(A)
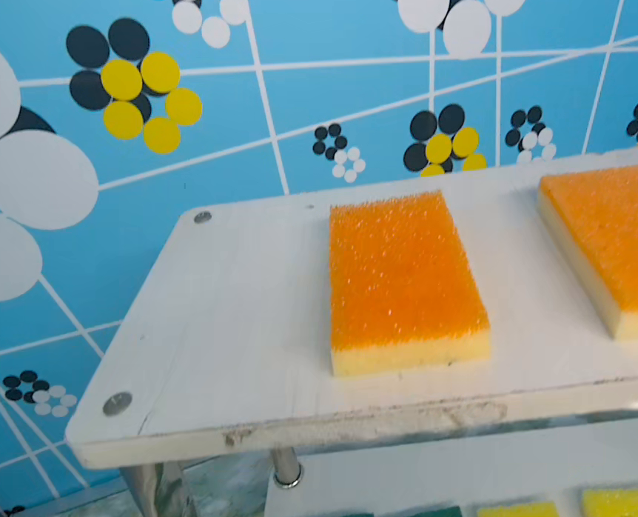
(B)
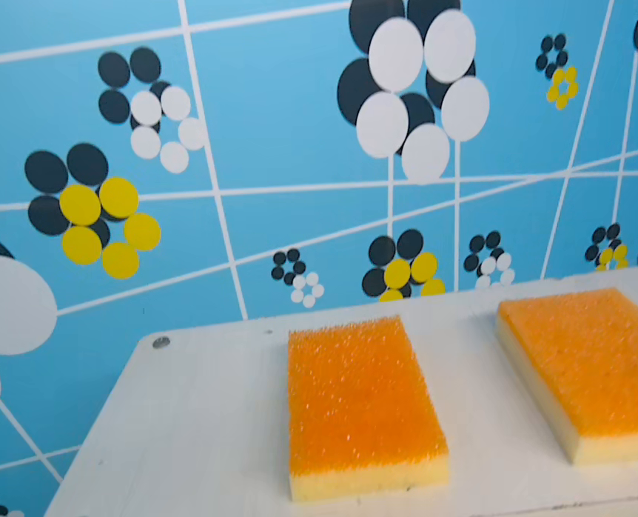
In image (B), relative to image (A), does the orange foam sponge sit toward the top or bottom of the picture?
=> bottom
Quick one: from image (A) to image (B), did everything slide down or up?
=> down
